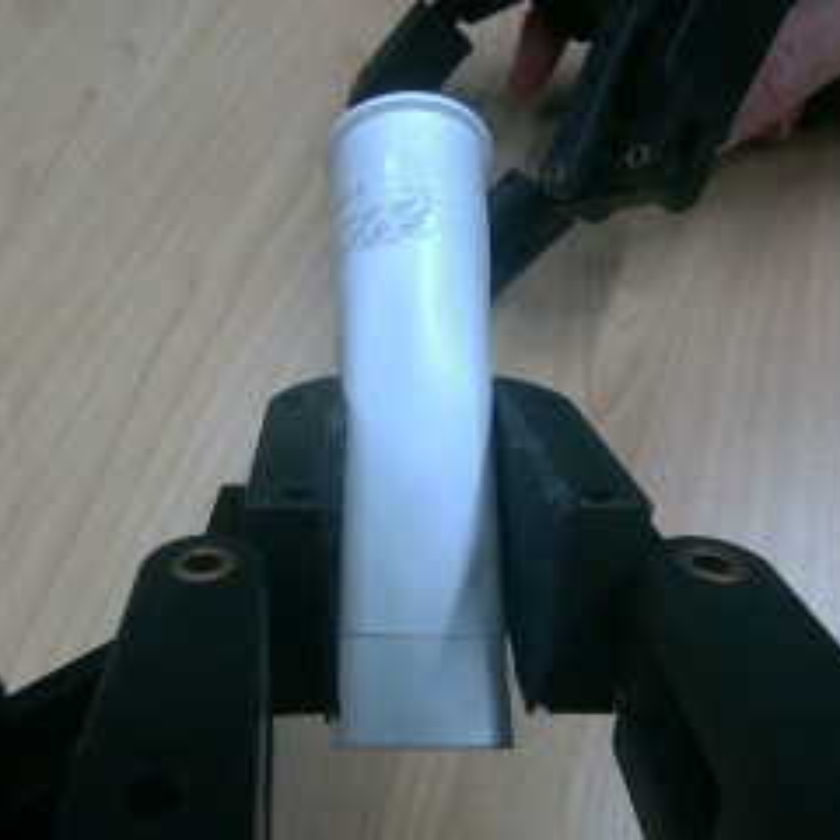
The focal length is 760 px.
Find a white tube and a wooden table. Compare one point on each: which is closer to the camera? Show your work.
White tube: pixel (411, 404), depth ≈ 9.7 cm
Wooden table: pixel (36, 194), depth ≈ 27.8 cm
Comparison: 9.7 < 27.8
Closer to the camera: white tube
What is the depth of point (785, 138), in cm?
23.7
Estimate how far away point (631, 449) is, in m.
0.190
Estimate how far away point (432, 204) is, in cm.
11.0
